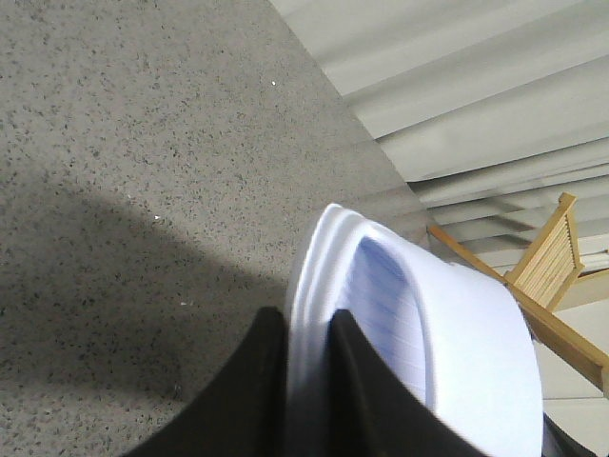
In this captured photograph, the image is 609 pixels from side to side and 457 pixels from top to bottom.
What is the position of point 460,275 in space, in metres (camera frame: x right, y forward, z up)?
(0.051, 0.155, -0.022)

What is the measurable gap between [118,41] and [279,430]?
29.0 cm

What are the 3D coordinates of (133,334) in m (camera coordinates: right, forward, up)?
(-0.099, 0.271, -0.072)

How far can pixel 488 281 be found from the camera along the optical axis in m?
0.168

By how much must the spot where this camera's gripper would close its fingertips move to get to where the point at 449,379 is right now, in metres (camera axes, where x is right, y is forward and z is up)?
(0.039, 0.009, -0.012)

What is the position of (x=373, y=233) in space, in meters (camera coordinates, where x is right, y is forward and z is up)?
(0.020, 0.135, -0.007)

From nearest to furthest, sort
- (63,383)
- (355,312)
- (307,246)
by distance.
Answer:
(307,246)
(355,312)
(63,383)

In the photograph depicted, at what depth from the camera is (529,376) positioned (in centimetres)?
15.1

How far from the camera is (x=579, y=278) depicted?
1282 mm

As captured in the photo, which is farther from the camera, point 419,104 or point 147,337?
point 419,104

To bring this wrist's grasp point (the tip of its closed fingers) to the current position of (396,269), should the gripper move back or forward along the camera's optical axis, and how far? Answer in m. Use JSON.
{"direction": "forward", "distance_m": 0.028}

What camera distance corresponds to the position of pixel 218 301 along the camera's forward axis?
0.341 metres

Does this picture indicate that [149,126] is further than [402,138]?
No

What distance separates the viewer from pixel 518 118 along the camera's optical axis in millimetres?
723

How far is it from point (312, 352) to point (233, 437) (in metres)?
0.037

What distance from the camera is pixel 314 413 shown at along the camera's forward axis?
0.096m

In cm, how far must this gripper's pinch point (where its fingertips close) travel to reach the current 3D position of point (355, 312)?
3.1

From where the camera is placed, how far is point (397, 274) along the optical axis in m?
0.146

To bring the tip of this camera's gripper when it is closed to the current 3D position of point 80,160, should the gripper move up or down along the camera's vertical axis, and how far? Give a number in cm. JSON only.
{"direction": "up", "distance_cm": 6.1}

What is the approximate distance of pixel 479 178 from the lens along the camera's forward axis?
0.892 m

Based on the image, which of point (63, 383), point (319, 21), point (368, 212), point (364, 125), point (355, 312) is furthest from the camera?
point (364, 125)

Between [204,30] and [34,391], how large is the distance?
297 mm

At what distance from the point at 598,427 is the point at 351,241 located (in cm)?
169.4

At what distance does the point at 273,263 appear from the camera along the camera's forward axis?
0.417 metres

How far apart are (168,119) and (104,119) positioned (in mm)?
57

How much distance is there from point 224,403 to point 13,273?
0.193 metres
